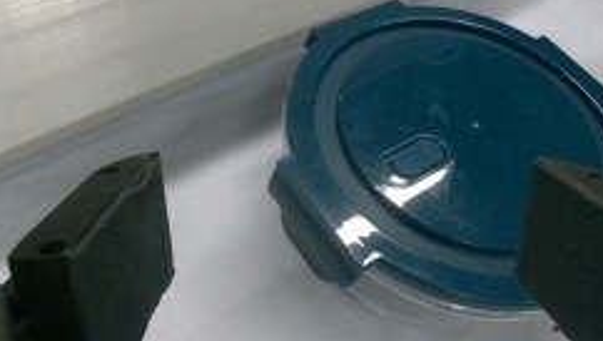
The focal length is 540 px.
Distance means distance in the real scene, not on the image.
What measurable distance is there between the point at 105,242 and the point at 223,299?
0.152m

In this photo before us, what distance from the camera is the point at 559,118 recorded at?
219mm

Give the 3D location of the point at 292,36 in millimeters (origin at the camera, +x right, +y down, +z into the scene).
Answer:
(-5, -76, 311)

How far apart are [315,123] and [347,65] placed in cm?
3.5

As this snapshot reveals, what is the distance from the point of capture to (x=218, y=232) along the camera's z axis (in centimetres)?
24.4

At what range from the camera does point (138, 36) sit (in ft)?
0.948

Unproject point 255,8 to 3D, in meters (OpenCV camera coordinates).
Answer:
(-0.026, -0.092, 0.315)

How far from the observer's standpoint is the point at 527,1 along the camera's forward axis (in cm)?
38.7

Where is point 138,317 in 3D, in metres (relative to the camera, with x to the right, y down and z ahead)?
(-0.028, 0.025, 0.090)

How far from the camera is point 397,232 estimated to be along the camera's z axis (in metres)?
0.176

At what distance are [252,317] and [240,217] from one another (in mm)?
49

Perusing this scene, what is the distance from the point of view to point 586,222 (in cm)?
8.7

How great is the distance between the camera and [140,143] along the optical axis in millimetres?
266

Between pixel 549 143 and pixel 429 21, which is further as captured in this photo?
pixel 429 21

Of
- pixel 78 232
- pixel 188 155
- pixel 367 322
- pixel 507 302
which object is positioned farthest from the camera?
pixel 188 155

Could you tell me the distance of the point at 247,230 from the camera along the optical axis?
0.811ft

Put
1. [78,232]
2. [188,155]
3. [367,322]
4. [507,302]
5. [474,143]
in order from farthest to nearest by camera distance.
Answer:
[188,155], [367,322], [474,143], [507,302], [78,232]

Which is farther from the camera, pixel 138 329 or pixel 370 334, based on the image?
pixel 370 334

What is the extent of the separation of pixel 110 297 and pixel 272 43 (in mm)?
241

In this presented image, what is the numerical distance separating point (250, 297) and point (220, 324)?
17 millimetres

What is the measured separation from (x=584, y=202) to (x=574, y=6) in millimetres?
362

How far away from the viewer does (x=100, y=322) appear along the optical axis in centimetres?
7.7

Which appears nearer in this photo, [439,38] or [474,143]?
[474,143]
